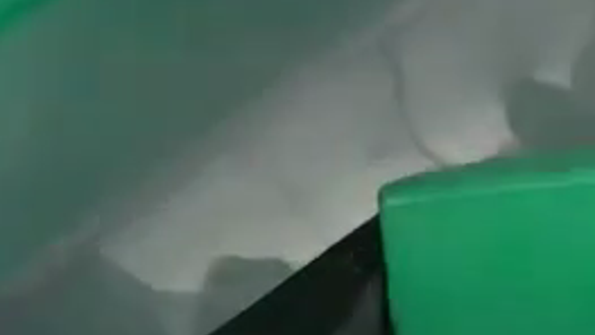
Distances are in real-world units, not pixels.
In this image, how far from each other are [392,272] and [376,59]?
0.302 feet

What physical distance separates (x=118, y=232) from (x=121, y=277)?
1.2 centimetres

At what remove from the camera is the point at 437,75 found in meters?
0.171

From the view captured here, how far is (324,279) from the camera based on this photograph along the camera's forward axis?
7.9 centimetres

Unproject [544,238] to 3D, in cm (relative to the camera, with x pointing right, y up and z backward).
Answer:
(2.7, -0.8, -7.8)

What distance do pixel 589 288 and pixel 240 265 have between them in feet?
0.386

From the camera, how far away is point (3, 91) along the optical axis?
0.152 metres

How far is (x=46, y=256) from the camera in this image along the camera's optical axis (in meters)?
0.171

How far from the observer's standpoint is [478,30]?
16.7 centimetres

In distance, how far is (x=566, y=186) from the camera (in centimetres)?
7.7

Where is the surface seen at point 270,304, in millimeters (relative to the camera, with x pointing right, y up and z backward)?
(-2, -13, -75)

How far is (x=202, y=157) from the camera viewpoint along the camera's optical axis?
0.554ft

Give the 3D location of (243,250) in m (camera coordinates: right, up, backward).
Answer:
(-0.012, -0.019, -0.184)

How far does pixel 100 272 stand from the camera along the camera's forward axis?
0.582ft

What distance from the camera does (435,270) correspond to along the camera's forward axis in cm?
8.1

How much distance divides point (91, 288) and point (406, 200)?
0.375ft

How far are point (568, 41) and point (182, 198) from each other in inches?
3.87
